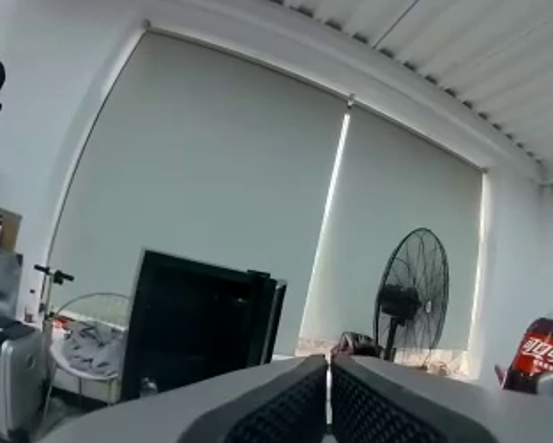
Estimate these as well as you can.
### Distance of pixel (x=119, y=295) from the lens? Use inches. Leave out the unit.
60.4

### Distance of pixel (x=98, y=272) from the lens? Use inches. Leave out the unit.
61.9

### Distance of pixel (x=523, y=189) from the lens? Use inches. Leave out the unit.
89.9

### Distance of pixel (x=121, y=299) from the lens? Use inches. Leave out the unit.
61.5

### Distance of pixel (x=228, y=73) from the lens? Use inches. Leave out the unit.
73.5

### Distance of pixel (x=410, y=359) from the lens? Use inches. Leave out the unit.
77.9

